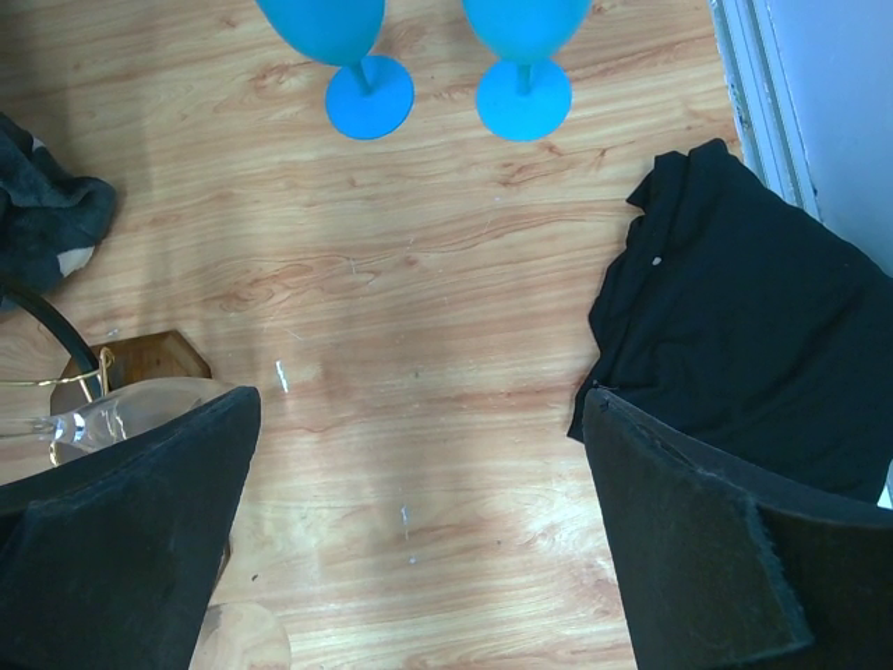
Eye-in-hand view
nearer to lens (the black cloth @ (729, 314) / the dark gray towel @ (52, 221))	The black cloth.
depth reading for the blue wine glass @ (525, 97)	43.0 cm.
